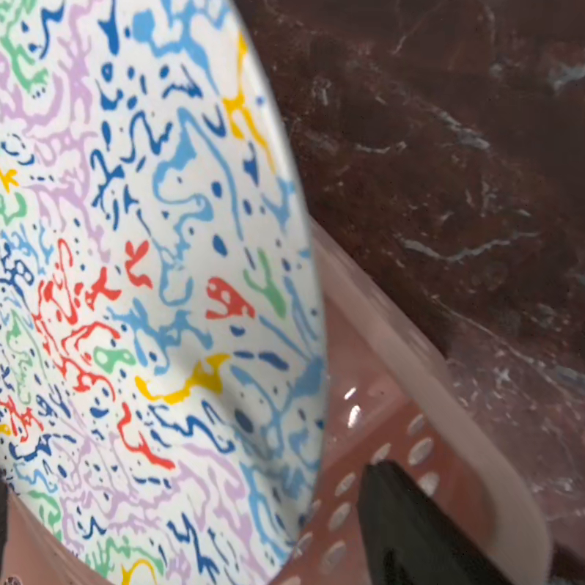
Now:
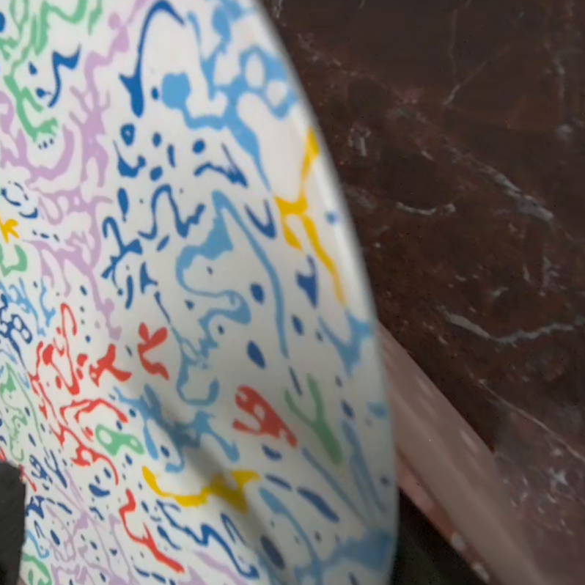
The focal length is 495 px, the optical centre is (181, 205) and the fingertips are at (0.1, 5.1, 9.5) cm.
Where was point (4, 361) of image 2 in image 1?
[9, 308]
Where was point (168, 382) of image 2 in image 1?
[152, 290]
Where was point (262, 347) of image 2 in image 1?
[224, 237]
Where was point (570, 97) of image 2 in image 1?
[500, 39]
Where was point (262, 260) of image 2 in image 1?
[218, 159]
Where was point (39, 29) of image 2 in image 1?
out of view
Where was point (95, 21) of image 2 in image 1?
out of view
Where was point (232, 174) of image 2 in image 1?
[191, 89]
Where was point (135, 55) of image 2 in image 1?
[109, 1]
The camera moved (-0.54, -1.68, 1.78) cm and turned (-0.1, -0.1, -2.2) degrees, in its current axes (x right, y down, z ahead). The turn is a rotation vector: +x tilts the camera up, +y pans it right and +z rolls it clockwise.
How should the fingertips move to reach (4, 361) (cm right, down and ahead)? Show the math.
In image 1: (9, 308)
Lens distortion: small
Without the rotation = (9, 308) rotated by (0.1, 0.1, 2.2) degrees = (6, 300)
Disparity in y = 300 - 361 = -61 px
Pixels from centre = 300 - 205 = 95 px
Depth = (focal length * move down - pixels from centre * move ahead) / disparity = (495 * (-1.68) - 95 * 1.78) / (-61) = (-831.6 - 169.1) / (-61) = -1000.7 / (-61) = 16.4 cm
Right of the camera ≈ -5.9 cm
Down from the camera ≈ 4.8 cm
From the fingertips = (right, down, depth) - fingertips = (-5.9, 4.8, 16.4) - (0.1, 5.1, 9.5) = (-6.0, -0.3, 6.9) cm
Would closing now pinch that exact spot? no
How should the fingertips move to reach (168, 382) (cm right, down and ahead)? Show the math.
In image 1: (152, 290)
Lens distortion: small
Without the rotation = (152, 290) rotated by (0.1, 0.1, 2.2) degrees = (150, 288)
Disparity in y = 288 - 382 = -94 px
Pixels from centre = 288 - 205 = 83 px
Depth = (focal length * move down - pixels from centre * move ahead) / disparity = (495 * (-1.68) - 83 * 1.78) / (-94) = (-831.6 - 147.74) / (-94) = -979.34 / (-94) = 10.4 cm
Right of the camera ≈ -0.3 cm
Down from the camera ≈ 3.5 cm
From the fingertips = (right, down, depth) - fingertips = (-0.3, 3.5, 10.4) - (0.1, 5.1, 9.5) = (-0.4, -1.6, 0.9) cm
Would closing now pinch that exact spot? maybe
